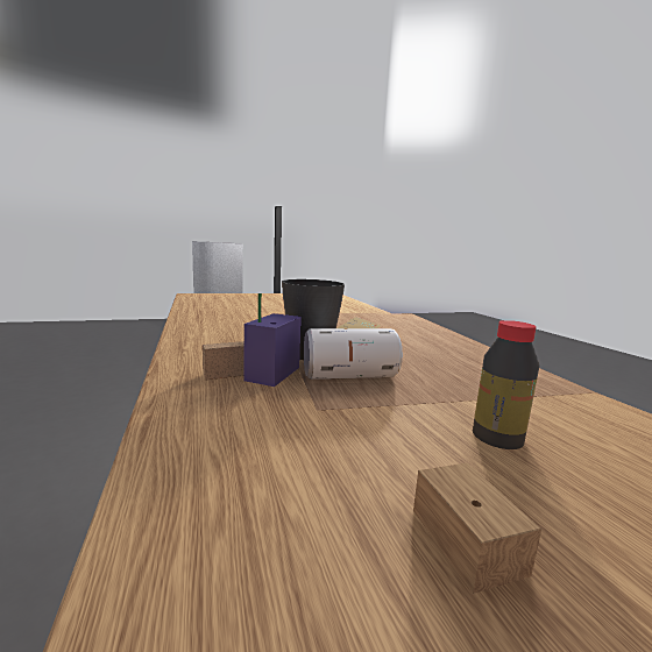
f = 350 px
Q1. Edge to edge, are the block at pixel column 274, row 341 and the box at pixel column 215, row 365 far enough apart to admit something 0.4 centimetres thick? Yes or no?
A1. Yes

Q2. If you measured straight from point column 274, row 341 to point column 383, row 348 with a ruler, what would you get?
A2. 13.9 centimetres

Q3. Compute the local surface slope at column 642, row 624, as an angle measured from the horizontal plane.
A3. 0 degrees

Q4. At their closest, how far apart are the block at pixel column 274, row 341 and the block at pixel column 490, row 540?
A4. 23.5 centimetres

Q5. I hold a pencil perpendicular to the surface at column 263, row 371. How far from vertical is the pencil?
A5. 90 degrees

